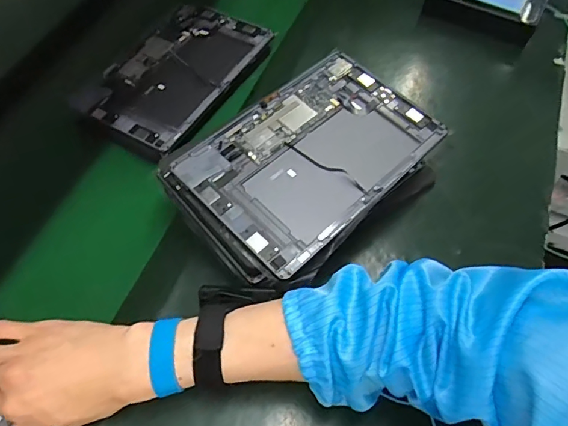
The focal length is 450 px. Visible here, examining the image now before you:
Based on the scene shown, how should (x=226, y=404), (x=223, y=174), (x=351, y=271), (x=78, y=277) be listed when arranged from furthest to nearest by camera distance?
(x=78, y=277) > (x=223, y=174) > (x=226, y=404) > (x=351, y=271)

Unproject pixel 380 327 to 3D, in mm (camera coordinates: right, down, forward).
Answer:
(68, 80, 320)

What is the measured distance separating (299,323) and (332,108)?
26.8 cm

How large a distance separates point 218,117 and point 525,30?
47.2cm

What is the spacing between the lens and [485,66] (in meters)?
0.701

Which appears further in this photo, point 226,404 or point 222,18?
point 222,18

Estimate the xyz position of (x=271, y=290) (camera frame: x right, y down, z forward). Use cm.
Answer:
(-1.1, 6.9, 40.4)

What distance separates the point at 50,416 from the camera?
1.133 ft

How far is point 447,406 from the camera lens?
30.0 centimetres

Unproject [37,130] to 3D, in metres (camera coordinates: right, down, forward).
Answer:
(-0.378, -0.128, 0.695)

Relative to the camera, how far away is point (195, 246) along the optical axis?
1.612ft

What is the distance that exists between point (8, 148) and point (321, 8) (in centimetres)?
52.3

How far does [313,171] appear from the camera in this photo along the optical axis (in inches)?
18.28

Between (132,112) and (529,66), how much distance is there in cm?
57.3

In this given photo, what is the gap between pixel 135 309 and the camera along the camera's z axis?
0.449m

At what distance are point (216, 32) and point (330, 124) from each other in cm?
27.7

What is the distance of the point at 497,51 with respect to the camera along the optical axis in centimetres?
68.7

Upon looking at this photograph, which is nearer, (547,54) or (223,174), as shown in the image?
(223,174)

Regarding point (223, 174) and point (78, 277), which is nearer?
point (223, 174)

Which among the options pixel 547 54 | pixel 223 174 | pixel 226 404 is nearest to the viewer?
pixel 226 404

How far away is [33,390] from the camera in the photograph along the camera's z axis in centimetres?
34.4

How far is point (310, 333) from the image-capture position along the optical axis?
32.7cm

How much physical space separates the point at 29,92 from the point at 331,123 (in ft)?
1.569
